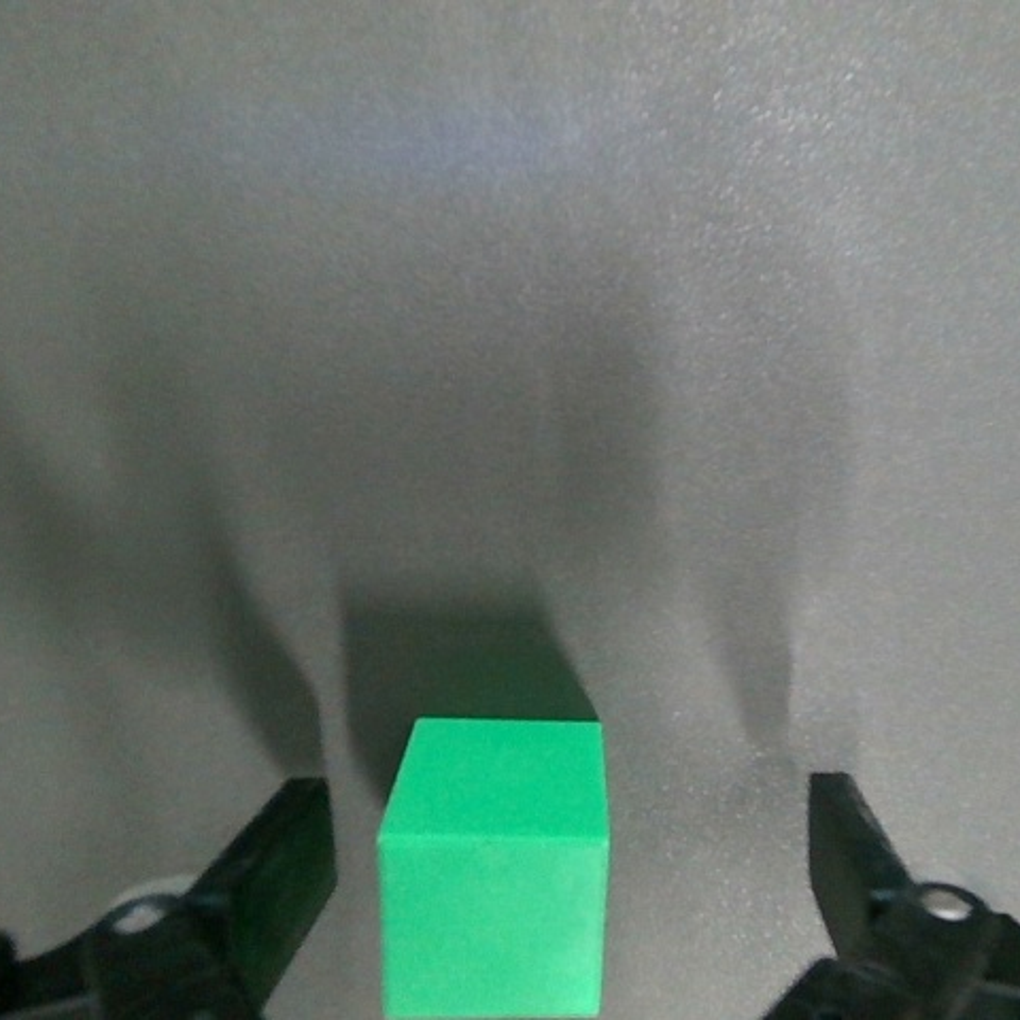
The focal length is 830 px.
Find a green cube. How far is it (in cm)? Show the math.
Location: (494, 840)
Endpoints: (381, 868), (606, 868)
Apparent span = 606 - 381 = 225 px
Real span ~ 3.3 cm
Distance from the camera = focal length * real span / apparent span = 830 * 3.3 / 225 = 12.2 cm
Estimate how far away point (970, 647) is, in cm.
15.4
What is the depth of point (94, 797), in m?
0.151
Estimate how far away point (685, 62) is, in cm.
12.3
